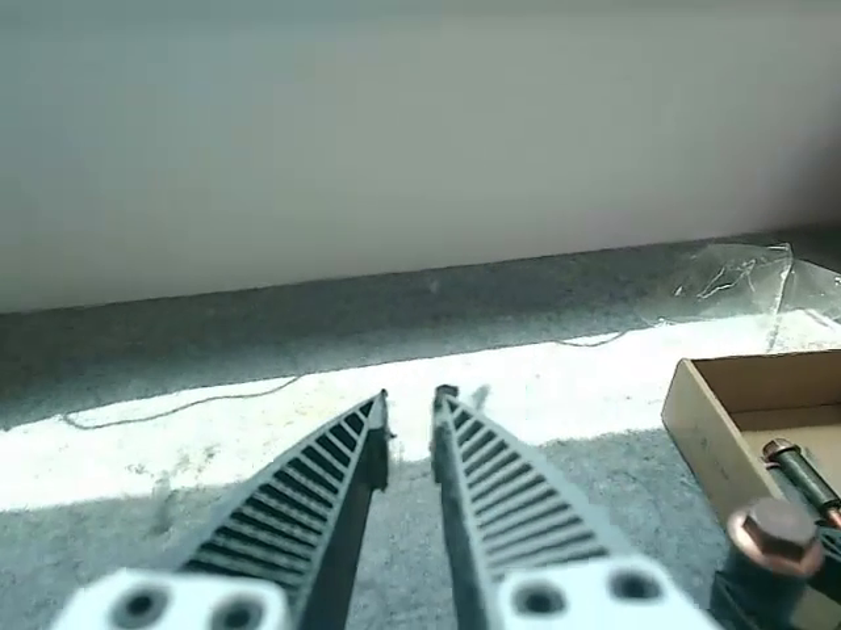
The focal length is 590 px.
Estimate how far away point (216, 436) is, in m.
0.37
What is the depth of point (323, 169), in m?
0.46
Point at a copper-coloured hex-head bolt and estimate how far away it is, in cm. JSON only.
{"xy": [772, 530], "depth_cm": 14.1}
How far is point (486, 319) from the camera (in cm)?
46.9
